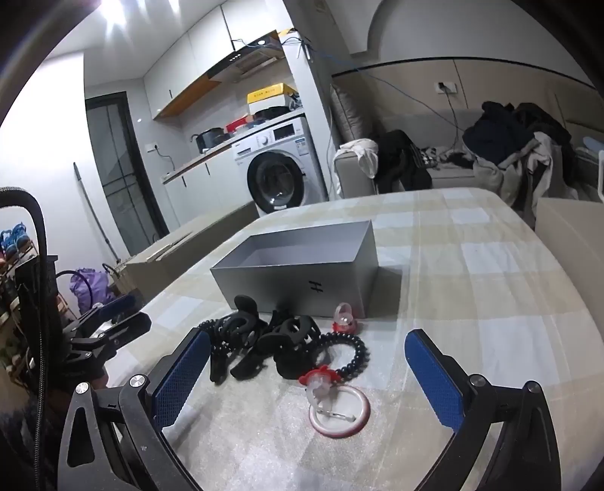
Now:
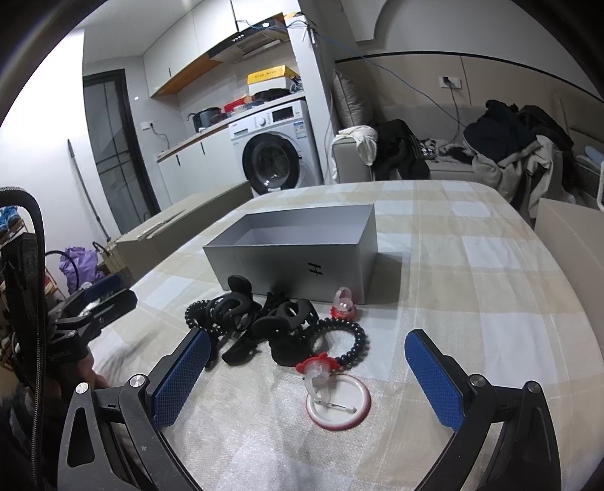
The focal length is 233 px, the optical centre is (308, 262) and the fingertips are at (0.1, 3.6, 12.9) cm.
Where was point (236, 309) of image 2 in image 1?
[243, 327]
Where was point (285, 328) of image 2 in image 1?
[288, 344]
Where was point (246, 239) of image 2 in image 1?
[251, 260]
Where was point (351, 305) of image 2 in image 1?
[352, 319]
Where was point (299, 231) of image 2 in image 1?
[302, 250]
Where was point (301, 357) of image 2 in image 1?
[304, 370]
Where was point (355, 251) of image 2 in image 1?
[351, 268]
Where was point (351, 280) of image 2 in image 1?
[350, 296]
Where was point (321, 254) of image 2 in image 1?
[321, 272]
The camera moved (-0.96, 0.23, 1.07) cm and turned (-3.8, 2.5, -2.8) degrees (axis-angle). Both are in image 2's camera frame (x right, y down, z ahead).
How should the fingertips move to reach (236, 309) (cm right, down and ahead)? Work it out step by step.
In image 1: (243, 327)
Lens distortion: small
With the camera's turn undone = (243, 327) rotated by (3.8, -2.5, 2.8) degrees = (230, 308)
Disparity in x = 230 - 236 = -6 px, too small to triangulate
Estimated depth ≈ 19.7 cm
Right of the camera ≈ -6.4 cm
Down from the camera ≈ 4.2 cm
Offset = (right, down, depth) - fingertips = (-6.4, 4.2, 19.7) - (0.1, 3.6, 12.9) = (-6.5, 0.6, 6.8) cm
Between the fingers? no
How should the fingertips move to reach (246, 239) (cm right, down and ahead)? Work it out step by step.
In image 1: (251, 260)
Lens distortion: small
With the camera's turn undone = (251, 260) rotated by (3.8, -2.5, 2.8) degrees = (240, 241)
Disparity in x = 240 - 246 = -6 px, too small to triangulate
Estimated depth ≈ 32.5 cm
Right of the camera ≈ -9.0 cm
Down from the camera ≈ -3.2 cm
Offset = (right, down, depth) - fingertips = (-9.0, -3.2, 32.5) - (0.1, 3.6, 12.9) = (-9.1, -6.8, 19.6) cm
Between the fingers? no
